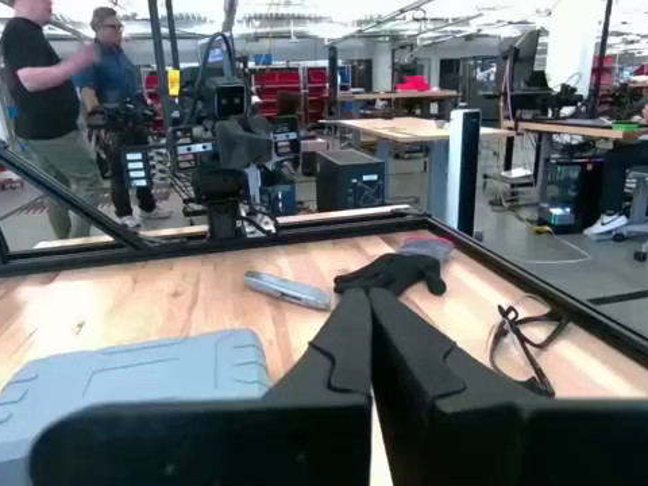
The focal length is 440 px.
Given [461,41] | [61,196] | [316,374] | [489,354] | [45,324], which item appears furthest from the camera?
[461,41]

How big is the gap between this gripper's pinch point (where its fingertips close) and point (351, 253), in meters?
0.595

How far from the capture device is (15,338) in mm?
497

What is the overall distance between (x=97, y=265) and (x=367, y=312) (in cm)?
72.0

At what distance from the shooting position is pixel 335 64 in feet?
13.519

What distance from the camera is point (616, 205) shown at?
107.13 inches

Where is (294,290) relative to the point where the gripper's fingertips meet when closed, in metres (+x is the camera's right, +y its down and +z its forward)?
(-0.049, 0.040, 0.432)

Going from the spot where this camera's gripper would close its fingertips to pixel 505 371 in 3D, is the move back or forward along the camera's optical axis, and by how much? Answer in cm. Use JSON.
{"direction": "forward", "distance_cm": 27.8}

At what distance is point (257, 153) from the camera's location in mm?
525

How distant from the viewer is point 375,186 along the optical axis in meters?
2.388

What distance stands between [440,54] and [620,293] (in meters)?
2.994

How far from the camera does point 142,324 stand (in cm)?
51.2

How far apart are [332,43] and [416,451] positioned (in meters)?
4.468

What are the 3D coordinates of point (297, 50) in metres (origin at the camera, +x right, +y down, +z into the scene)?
(-0.247, -1.817, 4.150)

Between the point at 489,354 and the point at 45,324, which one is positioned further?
the point at 45,324

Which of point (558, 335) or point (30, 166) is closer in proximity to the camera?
point (558, 335)

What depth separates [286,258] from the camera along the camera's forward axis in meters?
0.691

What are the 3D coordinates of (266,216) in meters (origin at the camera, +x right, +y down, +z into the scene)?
(-0.100, -0.046, 0.772)

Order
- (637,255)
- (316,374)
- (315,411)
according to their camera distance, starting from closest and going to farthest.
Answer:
1. (315,411)
2. (316,374)
3. (637,255)

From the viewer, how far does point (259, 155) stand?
0.528 m

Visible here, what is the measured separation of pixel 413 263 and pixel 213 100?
34.3cm

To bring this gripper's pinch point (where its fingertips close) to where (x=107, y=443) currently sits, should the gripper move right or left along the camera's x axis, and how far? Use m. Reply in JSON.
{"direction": "left", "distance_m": 0.031}

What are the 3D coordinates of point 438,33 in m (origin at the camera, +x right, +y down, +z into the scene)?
(1.084, -1.994, 4.130)

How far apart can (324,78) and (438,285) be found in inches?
157.16

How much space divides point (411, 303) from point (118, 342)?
1.090 ft

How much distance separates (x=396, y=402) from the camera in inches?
3.02
